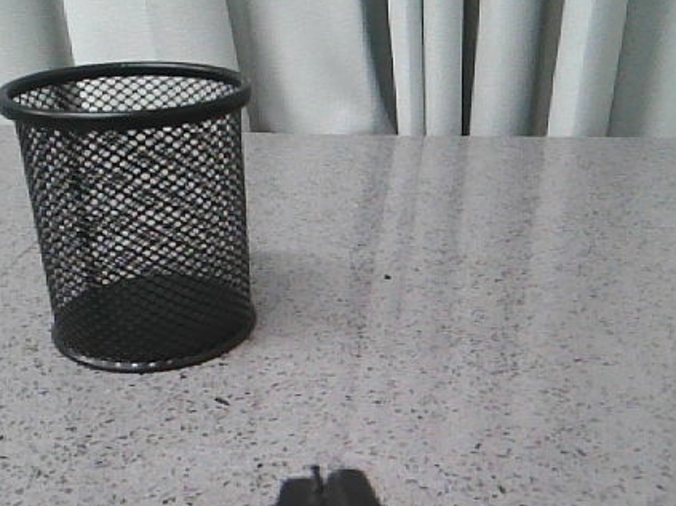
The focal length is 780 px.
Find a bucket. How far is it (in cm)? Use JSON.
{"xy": [131, 216], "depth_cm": 26.5}
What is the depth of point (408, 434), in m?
0.258
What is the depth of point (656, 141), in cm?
56.7
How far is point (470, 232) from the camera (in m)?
0.417
